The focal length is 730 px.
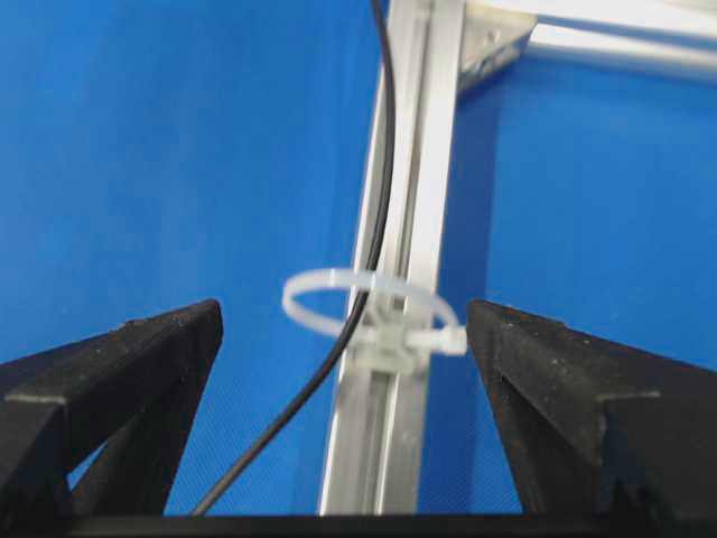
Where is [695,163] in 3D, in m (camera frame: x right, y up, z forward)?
(0.139, 0.047, 0.297)

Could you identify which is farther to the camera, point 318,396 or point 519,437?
point 318,396

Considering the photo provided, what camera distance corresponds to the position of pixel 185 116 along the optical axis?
0.950 feet

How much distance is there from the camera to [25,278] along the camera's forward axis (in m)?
0.263

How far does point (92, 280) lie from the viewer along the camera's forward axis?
10.41 inches

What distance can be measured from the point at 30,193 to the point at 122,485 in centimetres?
18.7

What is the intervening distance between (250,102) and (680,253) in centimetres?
18.0

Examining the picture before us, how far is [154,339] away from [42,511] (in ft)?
0.129

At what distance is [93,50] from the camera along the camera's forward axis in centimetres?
29.7

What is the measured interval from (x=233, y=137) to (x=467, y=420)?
141mm

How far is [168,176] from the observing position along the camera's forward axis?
0.920 ft

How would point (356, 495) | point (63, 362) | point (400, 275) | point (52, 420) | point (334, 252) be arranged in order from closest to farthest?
point (52, 420) < point (63, 362) < point (356, 495) < point (400, 275) < point (334, 252)

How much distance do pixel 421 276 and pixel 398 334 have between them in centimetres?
2.6

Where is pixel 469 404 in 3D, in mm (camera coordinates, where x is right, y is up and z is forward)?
(41, -44, 258)

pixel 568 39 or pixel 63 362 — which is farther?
pixel 568 39

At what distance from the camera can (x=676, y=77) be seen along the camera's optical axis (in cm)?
30.9

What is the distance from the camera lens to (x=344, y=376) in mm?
231

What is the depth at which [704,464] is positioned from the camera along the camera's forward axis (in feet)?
0.257

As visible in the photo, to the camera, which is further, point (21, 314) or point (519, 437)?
point (21, 314)

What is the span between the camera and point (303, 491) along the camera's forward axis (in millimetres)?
244

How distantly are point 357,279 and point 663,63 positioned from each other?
0.622 feet

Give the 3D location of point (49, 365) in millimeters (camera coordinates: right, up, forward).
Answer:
(-46, -13, 111)

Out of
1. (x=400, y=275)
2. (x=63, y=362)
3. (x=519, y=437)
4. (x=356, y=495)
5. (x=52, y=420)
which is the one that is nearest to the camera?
(x=52, y=420)
